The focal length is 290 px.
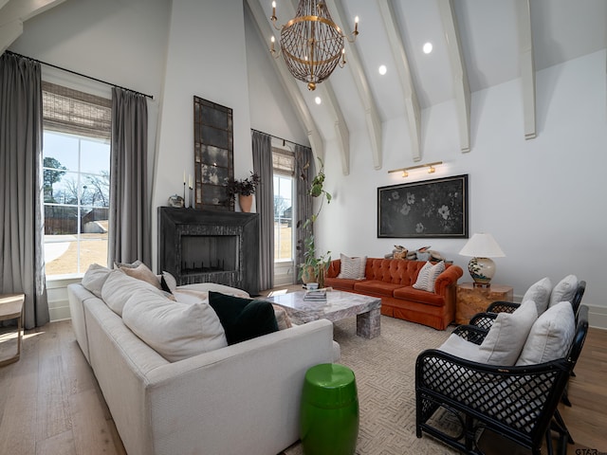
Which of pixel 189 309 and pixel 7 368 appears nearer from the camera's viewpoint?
pixel 189 309

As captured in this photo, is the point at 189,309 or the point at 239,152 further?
the point at 239,152

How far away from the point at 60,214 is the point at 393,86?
18.7 feet

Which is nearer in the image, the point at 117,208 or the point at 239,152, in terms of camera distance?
the point at 117,208

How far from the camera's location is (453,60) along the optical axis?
4355 mm

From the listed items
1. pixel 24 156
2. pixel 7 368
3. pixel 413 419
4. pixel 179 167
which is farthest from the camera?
pixel 179 167

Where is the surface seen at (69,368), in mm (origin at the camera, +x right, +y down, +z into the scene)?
(-2052, 1236, 2520)

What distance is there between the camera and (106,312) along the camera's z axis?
1.83m

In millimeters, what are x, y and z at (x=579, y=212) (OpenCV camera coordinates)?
(3621, -193, 3760)

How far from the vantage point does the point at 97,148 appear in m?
4.23

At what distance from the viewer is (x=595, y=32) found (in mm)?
3578

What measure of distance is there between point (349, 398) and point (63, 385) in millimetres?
2311

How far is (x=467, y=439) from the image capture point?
1519 millimetres

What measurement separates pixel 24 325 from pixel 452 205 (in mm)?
6281

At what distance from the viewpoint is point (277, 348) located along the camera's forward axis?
1.42m

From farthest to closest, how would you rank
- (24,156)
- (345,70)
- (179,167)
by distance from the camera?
(345,70)
(179,167)
(24,156)

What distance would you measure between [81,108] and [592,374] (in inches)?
255

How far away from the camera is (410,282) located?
4523 millimetres

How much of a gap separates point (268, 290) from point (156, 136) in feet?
11.4

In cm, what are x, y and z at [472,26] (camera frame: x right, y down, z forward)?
(242, -288, 410)

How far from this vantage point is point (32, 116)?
3.56 meters

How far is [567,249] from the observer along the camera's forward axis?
3852 millimetres

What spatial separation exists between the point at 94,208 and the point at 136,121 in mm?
1423
